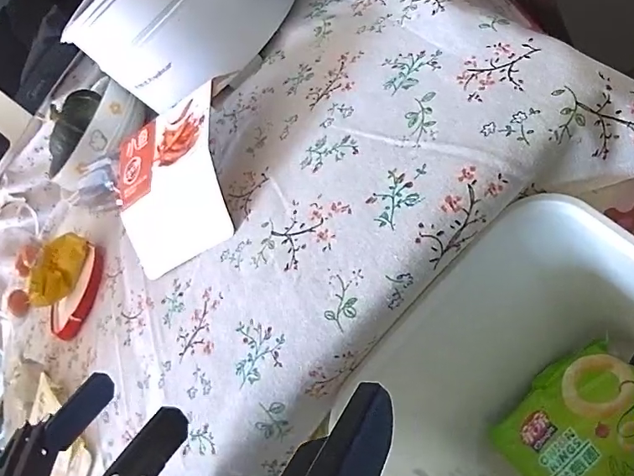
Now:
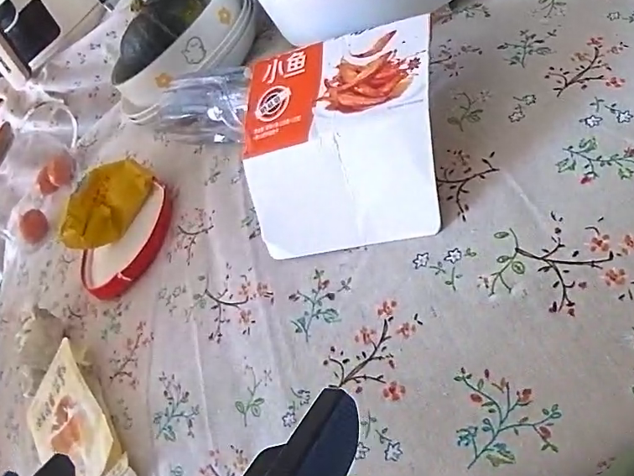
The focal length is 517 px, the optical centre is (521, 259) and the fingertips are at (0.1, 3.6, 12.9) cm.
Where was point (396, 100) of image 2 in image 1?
[193, 148]
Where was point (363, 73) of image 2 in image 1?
[175, 135]
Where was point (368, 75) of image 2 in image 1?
[178, 136]
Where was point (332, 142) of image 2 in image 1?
[163, 188]
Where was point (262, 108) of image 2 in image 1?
[127, 175]
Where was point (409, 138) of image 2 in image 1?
[202, 173]
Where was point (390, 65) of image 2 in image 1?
[189, 124]
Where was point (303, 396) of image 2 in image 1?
[168, 365]
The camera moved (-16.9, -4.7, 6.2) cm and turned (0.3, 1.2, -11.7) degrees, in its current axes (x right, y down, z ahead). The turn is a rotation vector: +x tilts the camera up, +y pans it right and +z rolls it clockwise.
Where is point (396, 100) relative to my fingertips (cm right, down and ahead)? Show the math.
Match in image 1: (193, 148)
Lens distortion: too large to triangulate
Estimated depth ≈ 26.4 cm
Right of the camera ≈ -6.8 cm
Down from the camera ≈ -8.6 cm
From the fingertips = (right, down, depth) − fingertips = (-6.8, -8.6, 26.4) − (0.1, 3.6, 12.9) = (-6.9, -12.2, 13.5) cm
Between the fingers? no
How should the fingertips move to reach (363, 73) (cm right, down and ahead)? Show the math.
Match in image 1: (175, 135)
Lens distortion: too large to triangulate
Estimated depth ≈ 27.2 cm
Right of the camera ≈ -9.0 cm
Down from the camera ≈ -10.6 cm
From the fingertips = (right, down, depth) − fingertips = (-9.0, -10.6, 27.2) − (0.1, 3.6, 12.9) = (-9.1, -14.2, 14.3) cm
Between the fingers? no
